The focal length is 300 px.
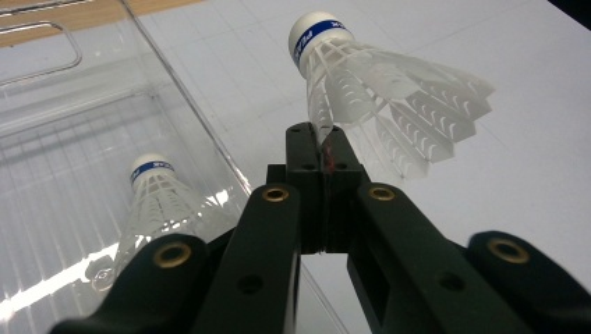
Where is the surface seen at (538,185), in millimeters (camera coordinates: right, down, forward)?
(209, 16, 258)

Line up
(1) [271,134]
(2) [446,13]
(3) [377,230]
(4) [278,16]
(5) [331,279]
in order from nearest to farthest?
1. (3) [377,230]
2. (5) [331,279]
3. (1) [271,134]
4. (4) [278,16]
5. (2) [446,13]

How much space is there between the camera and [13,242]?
0.173 meters

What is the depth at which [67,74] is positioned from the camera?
0.776ft

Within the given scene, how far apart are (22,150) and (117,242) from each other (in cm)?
9.5

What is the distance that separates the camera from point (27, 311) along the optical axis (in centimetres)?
15.9

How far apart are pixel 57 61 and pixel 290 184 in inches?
10.26

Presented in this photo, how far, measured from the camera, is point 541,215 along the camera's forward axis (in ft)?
0.801

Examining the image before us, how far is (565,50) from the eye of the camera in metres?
0.363

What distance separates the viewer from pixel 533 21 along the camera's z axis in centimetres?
38.6

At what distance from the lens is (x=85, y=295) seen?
0.166 meters

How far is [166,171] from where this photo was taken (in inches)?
7.02

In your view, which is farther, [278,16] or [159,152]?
[278,16]

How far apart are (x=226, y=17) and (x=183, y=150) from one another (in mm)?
159

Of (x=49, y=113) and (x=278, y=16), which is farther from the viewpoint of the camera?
(x=278, y=16)

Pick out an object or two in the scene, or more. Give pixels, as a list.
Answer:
- shuttlecock (377,89)

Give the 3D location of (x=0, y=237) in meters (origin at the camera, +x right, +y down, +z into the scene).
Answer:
(-0.170, 0.040, 0.174)

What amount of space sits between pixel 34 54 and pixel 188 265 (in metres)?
0.284
